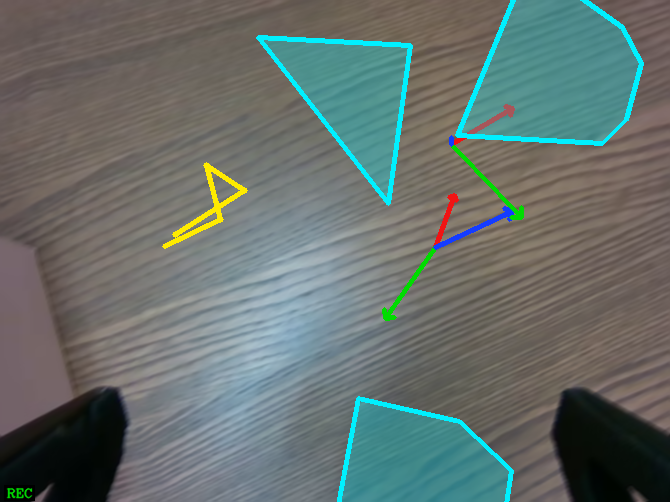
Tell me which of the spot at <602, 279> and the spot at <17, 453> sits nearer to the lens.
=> the spot at <17, 453>
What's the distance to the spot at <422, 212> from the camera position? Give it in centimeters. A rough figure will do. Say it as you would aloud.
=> thirty-four centimetres
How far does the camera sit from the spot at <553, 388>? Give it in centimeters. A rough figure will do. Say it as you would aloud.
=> thirty-one centimetres
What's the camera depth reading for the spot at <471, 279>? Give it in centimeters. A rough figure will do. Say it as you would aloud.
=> thirty-three centimetres
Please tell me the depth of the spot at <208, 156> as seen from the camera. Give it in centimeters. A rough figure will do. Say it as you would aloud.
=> thirty-five centimetres
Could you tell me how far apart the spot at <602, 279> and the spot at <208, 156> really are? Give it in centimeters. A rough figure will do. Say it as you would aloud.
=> thirty-one centimetres
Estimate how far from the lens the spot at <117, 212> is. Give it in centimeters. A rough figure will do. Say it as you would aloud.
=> thirty-four centimetres
